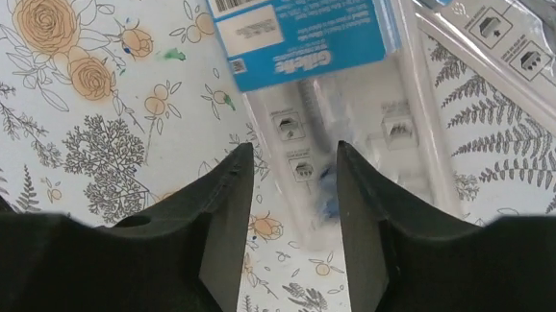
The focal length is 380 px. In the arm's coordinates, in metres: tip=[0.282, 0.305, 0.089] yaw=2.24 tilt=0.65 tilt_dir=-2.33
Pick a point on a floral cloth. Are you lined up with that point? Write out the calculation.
Floral cloth: at (117, 108)
Spot straight below the gripper: (309, 107)
Offset right in the picture ≈ -0.119 m
Offset up in the picture ≈ -0.004 m
Picture right, in the arm's axes = (cos(yaw), sin(yaw)) = (cos(2.24), sin(2.24)) = (-0.620, 0.784)
Picture up, in the arm's axes = (-sin(yaw), cos(yaw)) = (-0.784, -0.620)
Move = offset right * picture right + offset up * picture up = -0.119 * (-0.620, 0.784) + (-0.004) * (-0.784, -0.620) = (0.077, -0.091) m
Goal = tip + move = (0.282, 0.305) + (0.077, -0.091) = (0.359, 0.214) m
Length of the move = sqrt(0.077^2 + (-0.091)^2) = 0.119 m
Lined up (within 0.02 m)? 0.119 >= 0.02, so no
